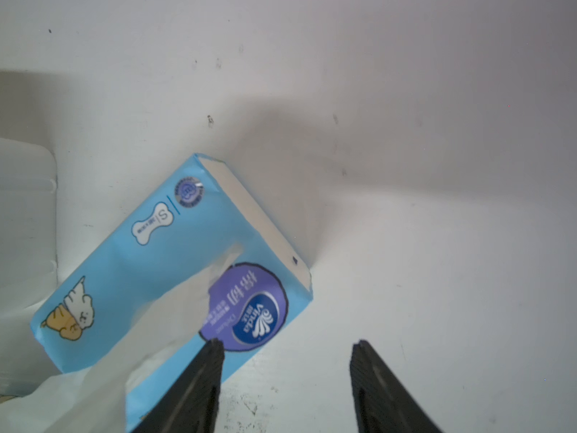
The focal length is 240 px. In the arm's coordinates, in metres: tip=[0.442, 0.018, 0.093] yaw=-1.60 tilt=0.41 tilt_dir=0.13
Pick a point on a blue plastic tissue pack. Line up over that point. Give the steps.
Blue plastic tissue pack: at (200, 214)
Spot straight below the gripper: (288, 315)
Gap right in the picture ≈ -0.043 m
Gap up in the picture ≈ 0.049 m
Picture right, in the arm's axes = (cos(yaw), sin(yaw)) = (cos(-1.60), sin(-1.60)) = (-0.029, -1.000)
Picture up, in the arm's axes = (-sin(yaw), cos(yaw)) = (1.000, -0.029)
Move = gap right × picture right + gap up × picture up = -0.043 × (-0.029, -1.000) + 0.049 × (1.000, -0.029) = (0.050, 0.042) m
Goal = tip + move = (0.442, 0.018) + (0.050, 0.042) = (0.492, 0.060) m
Distance to move = √(0.050² + 0.042²) = 0.065 m
Lined up before moving (within 0.02 m)? 0.065 ≥ 0.02, so no
